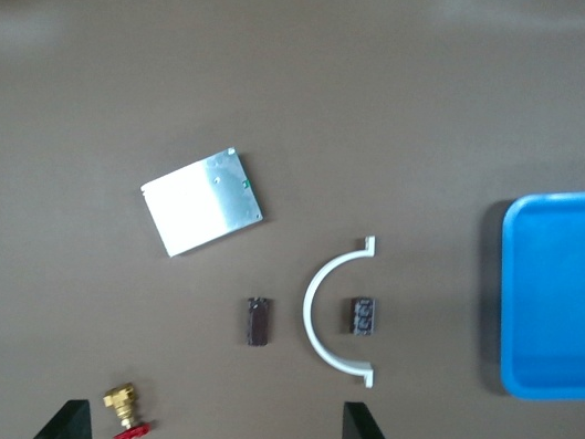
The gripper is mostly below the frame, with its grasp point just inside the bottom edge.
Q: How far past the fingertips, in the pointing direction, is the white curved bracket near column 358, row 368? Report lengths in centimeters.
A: Approximately 39.6 centimeters.
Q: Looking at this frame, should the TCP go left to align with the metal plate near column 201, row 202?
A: Yes.
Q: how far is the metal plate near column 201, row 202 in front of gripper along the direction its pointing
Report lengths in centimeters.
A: Approximately 39.4 centimeters.
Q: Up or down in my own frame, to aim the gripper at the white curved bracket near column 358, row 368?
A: Down.
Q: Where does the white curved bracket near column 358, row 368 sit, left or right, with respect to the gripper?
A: Right.
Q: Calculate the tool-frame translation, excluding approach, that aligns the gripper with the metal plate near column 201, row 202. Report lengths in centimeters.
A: 4.4 centimeters to the left / 10.5 centimeters up.
